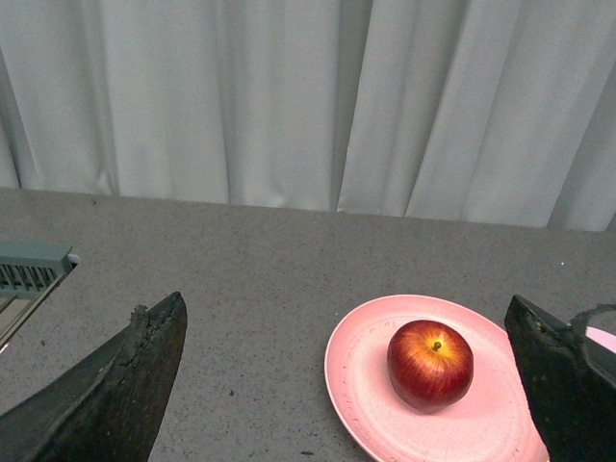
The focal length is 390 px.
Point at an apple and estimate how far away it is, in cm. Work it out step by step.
Location: (428, 355)
Edge pixels: (430, 320), (430, 412)
Apparent size = 412 - 320 = 92 px
Actual size ≈ 8.4 cm
Distance = focal length * actual size / apparent size = 390 * 8.4 / 92 = 35.6 cm
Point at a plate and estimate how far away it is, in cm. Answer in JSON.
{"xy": [488, 427], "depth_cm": 36.8}
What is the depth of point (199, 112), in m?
0.63
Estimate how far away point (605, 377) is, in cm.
6.9
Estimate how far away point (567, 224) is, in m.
0.73
